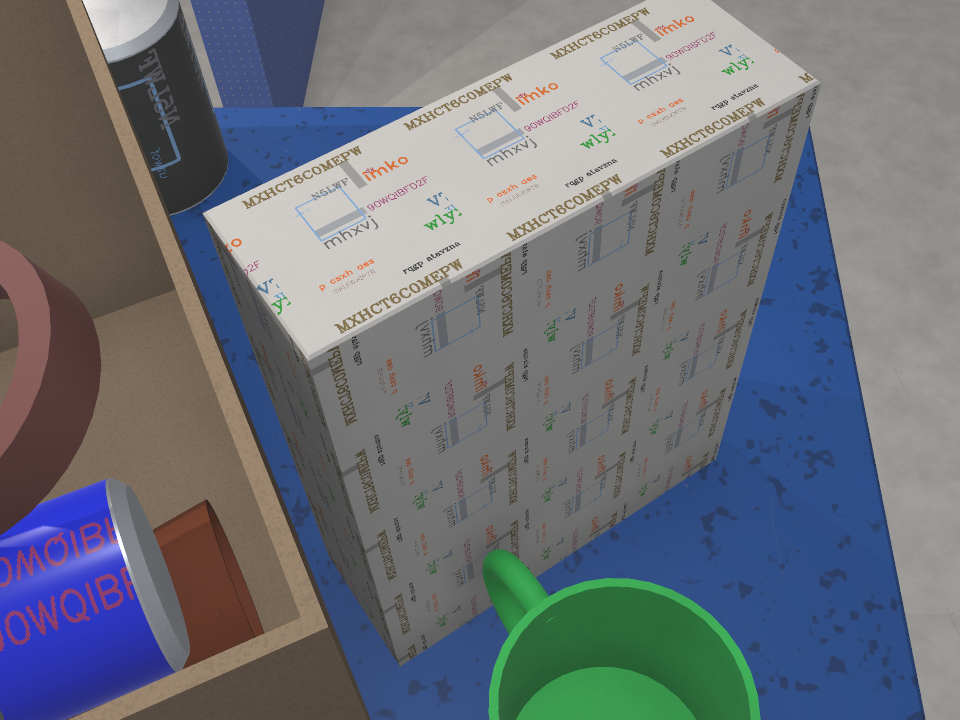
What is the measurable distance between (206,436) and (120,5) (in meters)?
0.21

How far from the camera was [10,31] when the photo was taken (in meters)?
0.40

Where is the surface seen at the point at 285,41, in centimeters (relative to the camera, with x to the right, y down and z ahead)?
(-32.2, -52.7, 176.1)

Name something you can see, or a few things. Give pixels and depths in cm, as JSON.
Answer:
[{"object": "box", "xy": [519, 301], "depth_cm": 28.8}]

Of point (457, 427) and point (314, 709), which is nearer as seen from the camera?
point (314, 709)

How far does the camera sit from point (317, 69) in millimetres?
1958

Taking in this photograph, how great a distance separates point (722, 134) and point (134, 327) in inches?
13.33

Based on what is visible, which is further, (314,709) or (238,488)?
(238,488)

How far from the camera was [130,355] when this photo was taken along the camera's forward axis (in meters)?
0.52

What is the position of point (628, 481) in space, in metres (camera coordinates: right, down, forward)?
(0.060, 0.049, 0.430)

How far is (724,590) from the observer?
1.439ft

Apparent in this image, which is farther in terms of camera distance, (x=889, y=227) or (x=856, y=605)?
(x=889, y=227)

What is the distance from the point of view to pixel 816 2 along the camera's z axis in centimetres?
201.1

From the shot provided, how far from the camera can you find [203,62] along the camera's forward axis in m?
1.98

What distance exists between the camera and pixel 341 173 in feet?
0.94

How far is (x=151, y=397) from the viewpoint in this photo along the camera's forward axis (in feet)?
1.65

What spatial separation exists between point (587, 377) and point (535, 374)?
0.03 m

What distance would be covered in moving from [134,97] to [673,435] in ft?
0.98
